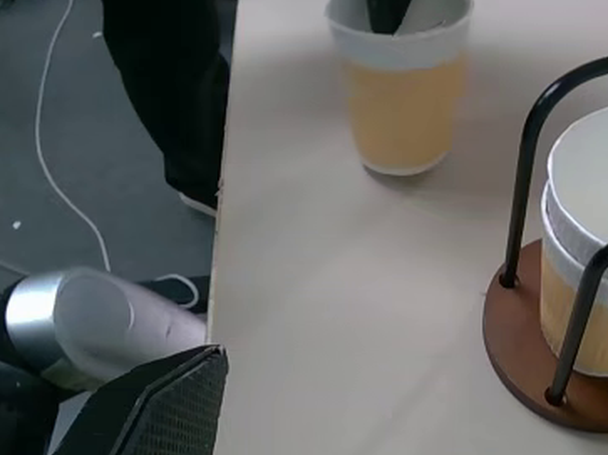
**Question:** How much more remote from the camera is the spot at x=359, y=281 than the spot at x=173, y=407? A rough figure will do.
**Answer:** Around 261 mm deeper.

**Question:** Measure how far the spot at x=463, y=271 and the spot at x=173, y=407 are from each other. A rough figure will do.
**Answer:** About 273 mm apart.

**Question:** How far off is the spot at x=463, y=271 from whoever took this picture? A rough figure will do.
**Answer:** Approximately 337 mm.

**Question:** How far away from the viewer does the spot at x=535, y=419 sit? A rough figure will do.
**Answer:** Estimated at 281 mm.

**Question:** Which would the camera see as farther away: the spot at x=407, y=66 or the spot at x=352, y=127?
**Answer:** The spot at x=352, y=127, it's more distant.

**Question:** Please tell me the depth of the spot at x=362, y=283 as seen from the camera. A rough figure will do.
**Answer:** The spot at x=362, y=283 sits about 343 mm away.

